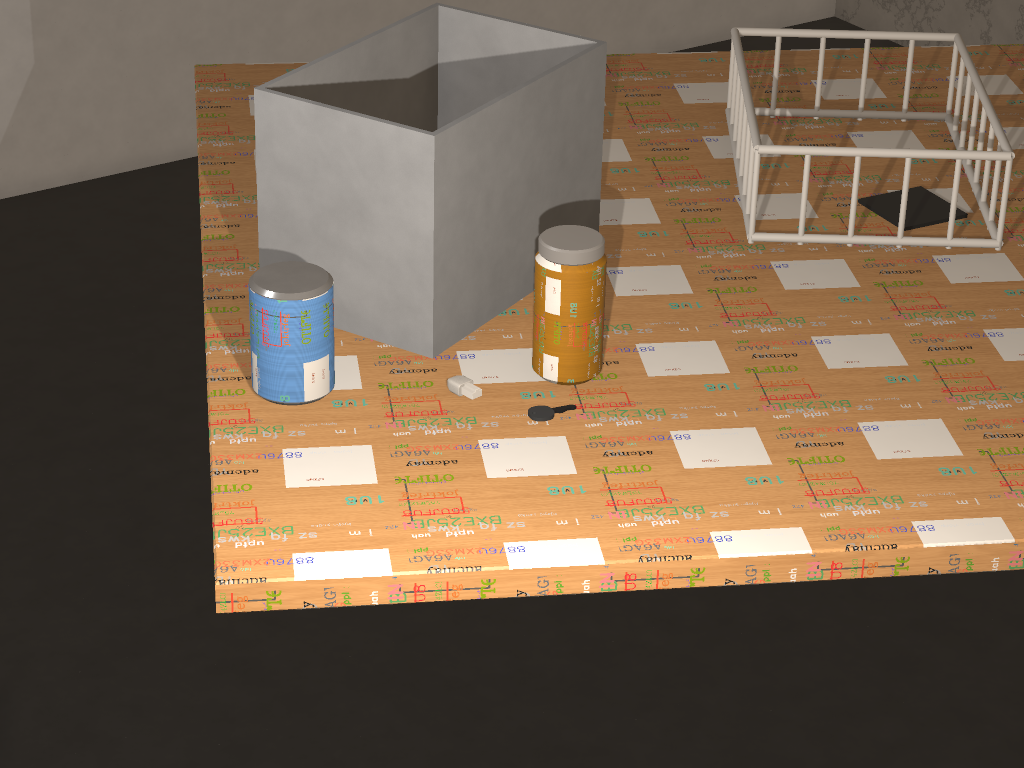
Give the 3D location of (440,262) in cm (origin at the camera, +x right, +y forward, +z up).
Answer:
(-6.5, 212.6, 11.0)

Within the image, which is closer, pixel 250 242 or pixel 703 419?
pixel 703 419

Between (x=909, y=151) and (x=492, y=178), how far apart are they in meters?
0.459

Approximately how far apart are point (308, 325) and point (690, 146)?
73.7cm

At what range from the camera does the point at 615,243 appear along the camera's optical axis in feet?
7.864

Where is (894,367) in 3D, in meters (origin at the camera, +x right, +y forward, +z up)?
(0.353, 2.166, 0.015)

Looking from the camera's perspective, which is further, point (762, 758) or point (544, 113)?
point (762, 758)

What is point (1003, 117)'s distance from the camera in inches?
107.65

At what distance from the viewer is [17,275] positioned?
4.406 meters

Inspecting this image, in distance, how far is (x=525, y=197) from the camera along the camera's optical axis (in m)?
2.229

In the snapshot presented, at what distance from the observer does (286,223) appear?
7.201 feet

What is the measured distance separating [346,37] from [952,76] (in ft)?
8.289

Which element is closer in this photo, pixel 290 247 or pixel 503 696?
pixel 290 247

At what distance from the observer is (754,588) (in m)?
3.506

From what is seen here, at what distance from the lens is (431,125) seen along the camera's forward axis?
2.419m

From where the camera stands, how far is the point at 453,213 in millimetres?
2122

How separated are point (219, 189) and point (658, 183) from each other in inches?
18.58
